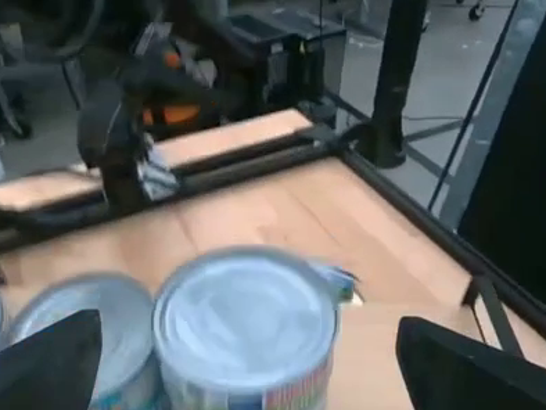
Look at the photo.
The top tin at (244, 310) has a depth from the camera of 20.4 centimeters.
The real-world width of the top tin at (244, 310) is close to 8.1 centimeters.
